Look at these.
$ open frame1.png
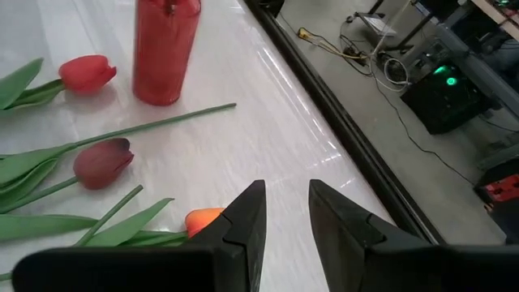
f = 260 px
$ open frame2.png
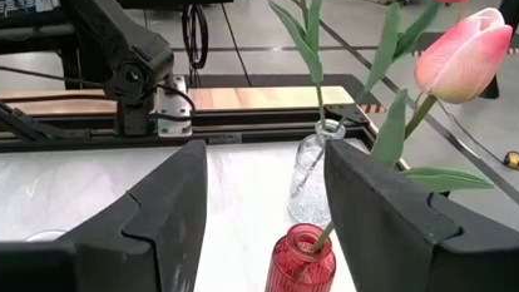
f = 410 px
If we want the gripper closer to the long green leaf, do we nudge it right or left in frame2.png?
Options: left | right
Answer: right
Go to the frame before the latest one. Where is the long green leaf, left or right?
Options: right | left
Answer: left
